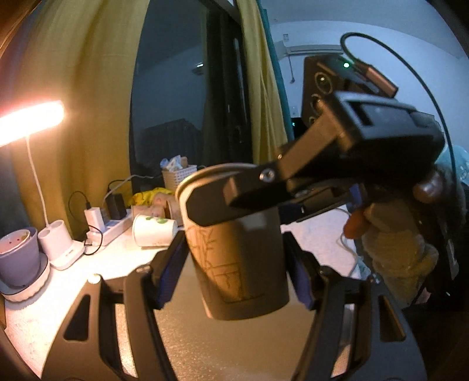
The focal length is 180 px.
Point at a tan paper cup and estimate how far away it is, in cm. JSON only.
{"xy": [238, 259], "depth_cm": 8.2}
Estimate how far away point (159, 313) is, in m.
0.172
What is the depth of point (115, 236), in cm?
36.9
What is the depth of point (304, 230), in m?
0.355
